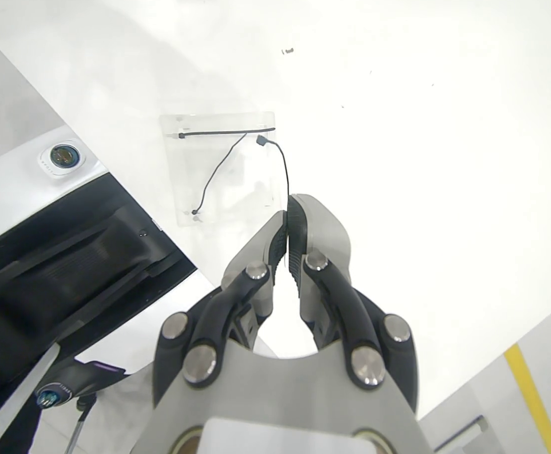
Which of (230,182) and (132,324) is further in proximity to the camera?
(132,324)

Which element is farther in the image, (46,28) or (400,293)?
(400,293)

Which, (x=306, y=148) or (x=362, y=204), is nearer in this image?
(x=306, y=148)

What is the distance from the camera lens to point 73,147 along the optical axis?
1.545ft

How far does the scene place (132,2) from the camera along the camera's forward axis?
183 millimetres

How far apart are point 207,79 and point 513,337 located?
54.2cm

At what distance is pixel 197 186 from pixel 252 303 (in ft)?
0.578

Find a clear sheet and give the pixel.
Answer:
(189, 186)

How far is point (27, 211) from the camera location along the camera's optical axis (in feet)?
1.594

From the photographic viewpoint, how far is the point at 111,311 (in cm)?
58.3

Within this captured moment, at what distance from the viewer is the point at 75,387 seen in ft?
1.961

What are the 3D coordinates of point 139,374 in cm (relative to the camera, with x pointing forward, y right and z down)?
(101.9, -56.0, 60.3)

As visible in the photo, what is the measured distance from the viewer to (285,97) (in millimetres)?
216

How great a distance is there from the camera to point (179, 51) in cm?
19.6

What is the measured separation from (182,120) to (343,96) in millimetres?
167

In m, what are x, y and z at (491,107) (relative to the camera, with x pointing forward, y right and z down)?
(0.241, 0.260, -0.144)

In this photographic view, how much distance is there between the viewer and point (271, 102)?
216 mm

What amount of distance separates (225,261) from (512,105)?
390mm
